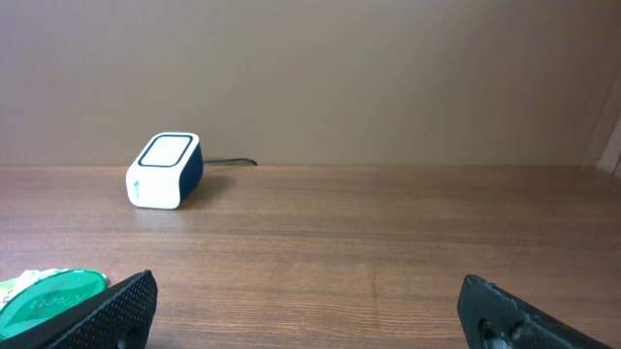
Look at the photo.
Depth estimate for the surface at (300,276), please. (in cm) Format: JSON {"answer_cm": 35.6}
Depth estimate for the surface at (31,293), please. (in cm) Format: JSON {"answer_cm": 29.3}
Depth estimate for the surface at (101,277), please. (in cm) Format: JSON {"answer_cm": 34.5}
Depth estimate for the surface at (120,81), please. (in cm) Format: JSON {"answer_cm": 58.5}
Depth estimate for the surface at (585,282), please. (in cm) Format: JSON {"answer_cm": 34.2}
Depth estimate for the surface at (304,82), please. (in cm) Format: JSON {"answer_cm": 57.3}
